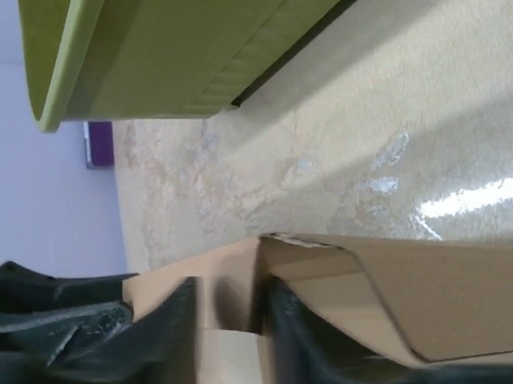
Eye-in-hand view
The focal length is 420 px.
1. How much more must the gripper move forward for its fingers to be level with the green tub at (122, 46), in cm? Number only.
14.5
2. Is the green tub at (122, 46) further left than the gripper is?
Yes
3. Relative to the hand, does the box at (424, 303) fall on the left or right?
right
